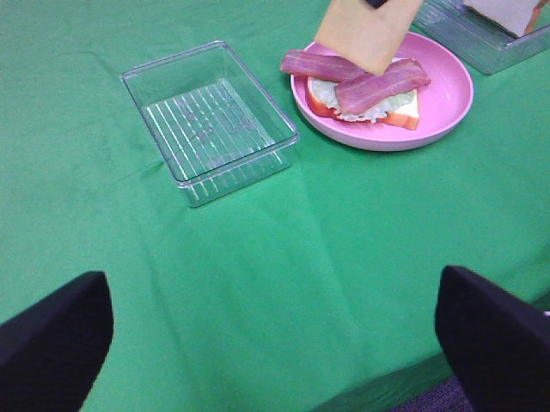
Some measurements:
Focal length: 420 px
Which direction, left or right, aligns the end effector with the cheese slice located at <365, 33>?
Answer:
Right for the cheese slice located at <365, 33>.
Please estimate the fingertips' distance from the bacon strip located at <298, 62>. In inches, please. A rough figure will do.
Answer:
I estimate 17 inches.
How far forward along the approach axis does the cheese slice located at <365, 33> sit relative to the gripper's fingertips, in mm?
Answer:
Something like 339 millimetres.
